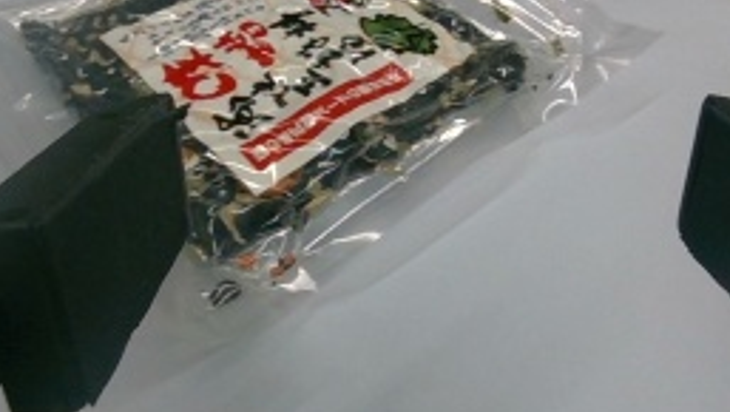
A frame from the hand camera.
How far is pixel (x=600, y=370) from me, looking through this camera (cm)? No need to be exact. Tell me briefly.

About 20 cm.

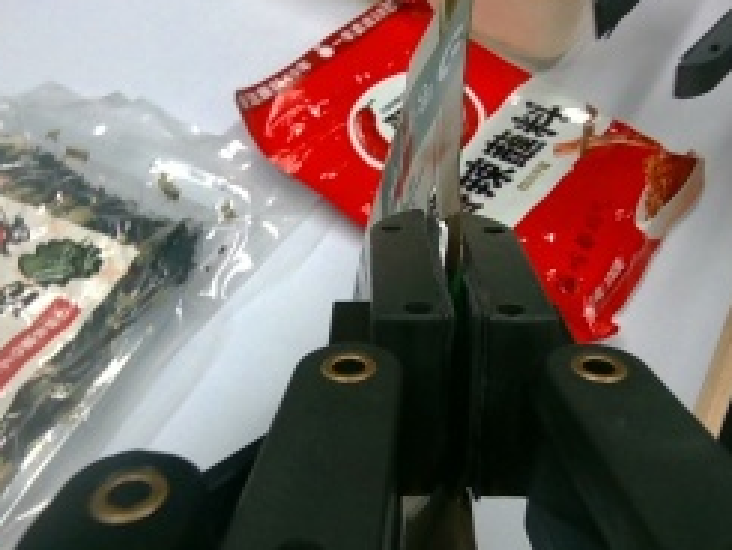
How far is pixel (x=222, y=192) from me, looking through this camera (cm)? No need to be exact. Tell me briefly.

About 31 cm.

